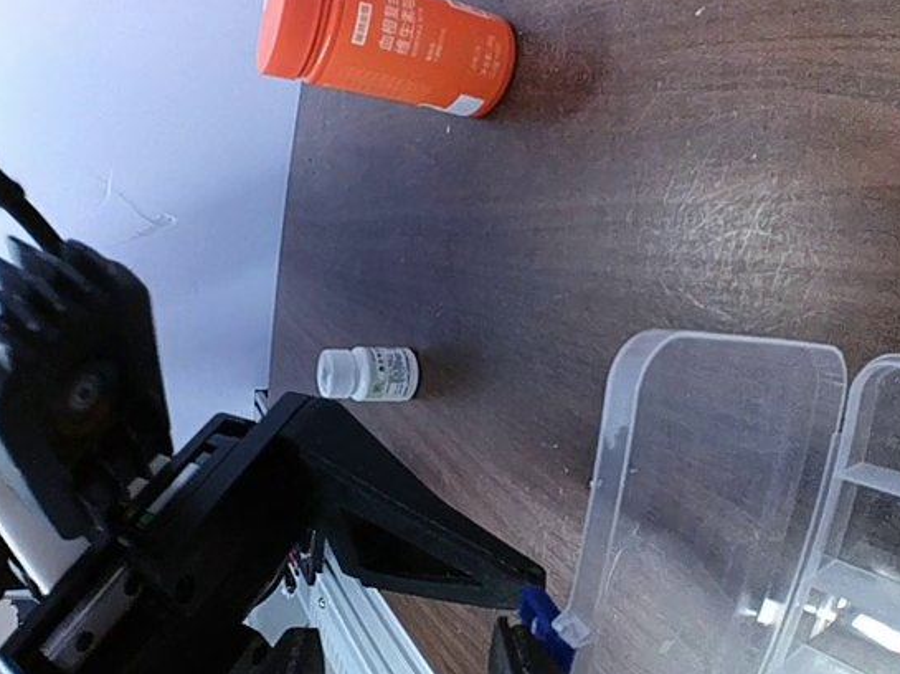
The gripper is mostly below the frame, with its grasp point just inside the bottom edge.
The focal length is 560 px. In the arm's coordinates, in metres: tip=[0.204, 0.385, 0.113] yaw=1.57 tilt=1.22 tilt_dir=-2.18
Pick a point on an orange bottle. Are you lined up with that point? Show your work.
Orange bottle: pixel (344, 30)
Spot straight below the gripper: (730, 562)
Gap right in the picture: about -0.073 m
Gap up in the picture: about 0.194 m
Picture right, in the arm's axes = (cos(yaw), sin(yaw)) = (cos(1.57), sin(1.57)) = (0.001, 1.000)
Picture up, in the arm's axes = (-sin(yaw), cos(yaw)) = (-1.000, 0.001)
Move = gap right * picture right + gap up * picture up = -0.073 * (0.001, 1.000) + 0.194 * (-1.000, 0.001) = (-0.194, -0.073) m
Goal = tip + move = (0.204, 0.385) + (-0.194, -0.073) = (0.010, 0.312) m
Distance to move = sqrt((-0.194)^2 + (-0.073)^2) = 0.207 m
Lined up (within 0.02 m)? 0.207 >= 0.02, so no
